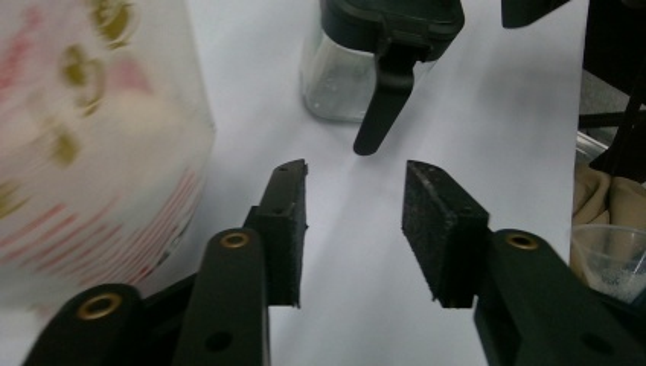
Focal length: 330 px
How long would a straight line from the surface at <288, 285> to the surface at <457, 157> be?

20.1 centimetres

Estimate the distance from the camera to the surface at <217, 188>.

19.4 centimetres

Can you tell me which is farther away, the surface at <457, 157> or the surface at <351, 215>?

The surface at <457, 157>

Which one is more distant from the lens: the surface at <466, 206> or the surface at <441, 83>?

The surface at <441, 83>

